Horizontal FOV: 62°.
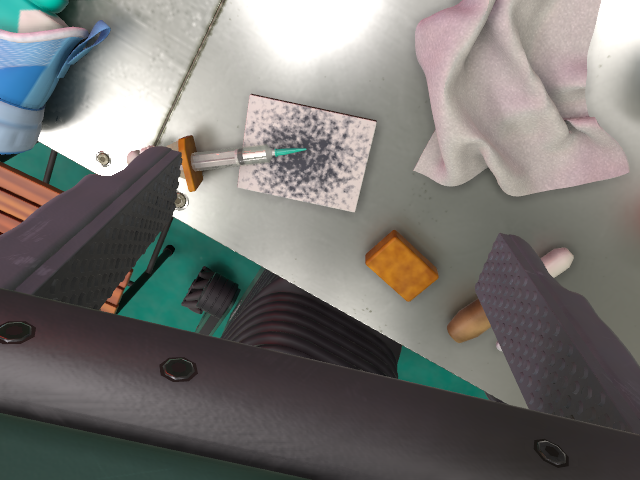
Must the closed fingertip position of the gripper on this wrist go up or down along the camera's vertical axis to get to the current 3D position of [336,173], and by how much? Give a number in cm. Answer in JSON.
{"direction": "up", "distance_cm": 5.3}

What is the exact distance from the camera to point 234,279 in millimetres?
1460

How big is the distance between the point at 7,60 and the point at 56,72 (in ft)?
0.123

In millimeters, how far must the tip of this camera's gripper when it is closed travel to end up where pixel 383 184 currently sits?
299

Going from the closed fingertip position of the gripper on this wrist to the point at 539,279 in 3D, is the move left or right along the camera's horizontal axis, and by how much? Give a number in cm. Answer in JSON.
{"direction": "right", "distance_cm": 5.9}

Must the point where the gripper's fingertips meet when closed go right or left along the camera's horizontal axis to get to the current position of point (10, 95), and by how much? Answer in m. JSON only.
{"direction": "left", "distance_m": 0.240}

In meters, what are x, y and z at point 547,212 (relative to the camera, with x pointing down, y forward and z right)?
(-0.025, 0.475, 0.204)

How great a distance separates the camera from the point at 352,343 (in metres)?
0.801

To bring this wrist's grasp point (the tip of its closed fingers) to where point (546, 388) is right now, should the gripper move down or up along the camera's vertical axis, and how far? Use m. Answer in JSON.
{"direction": "down", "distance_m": 0.042}

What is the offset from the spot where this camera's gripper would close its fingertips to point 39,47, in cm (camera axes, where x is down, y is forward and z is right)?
(-13.9, 21.3, -21.6)

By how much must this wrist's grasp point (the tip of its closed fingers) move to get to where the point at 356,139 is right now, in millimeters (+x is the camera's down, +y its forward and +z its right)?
(-80, 269, 26)

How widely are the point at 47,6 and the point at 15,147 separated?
0.112 metres

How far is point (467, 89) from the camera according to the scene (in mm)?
430

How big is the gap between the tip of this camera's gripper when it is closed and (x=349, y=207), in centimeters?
29.8

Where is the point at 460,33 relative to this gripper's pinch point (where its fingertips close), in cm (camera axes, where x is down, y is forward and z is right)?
(-14.4, 19.9, 9.7)

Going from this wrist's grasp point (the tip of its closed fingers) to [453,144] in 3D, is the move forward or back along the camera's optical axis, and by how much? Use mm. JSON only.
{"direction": "forward", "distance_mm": 236}

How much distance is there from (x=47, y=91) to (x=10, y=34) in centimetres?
5.0

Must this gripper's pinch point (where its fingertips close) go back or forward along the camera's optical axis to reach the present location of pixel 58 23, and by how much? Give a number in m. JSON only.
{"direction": "forward", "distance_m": 0.222}

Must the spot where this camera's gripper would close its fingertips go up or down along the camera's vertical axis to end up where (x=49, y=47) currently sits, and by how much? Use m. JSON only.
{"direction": "up", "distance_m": 0.141}

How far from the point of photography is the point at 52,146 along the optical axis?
1.593 feet
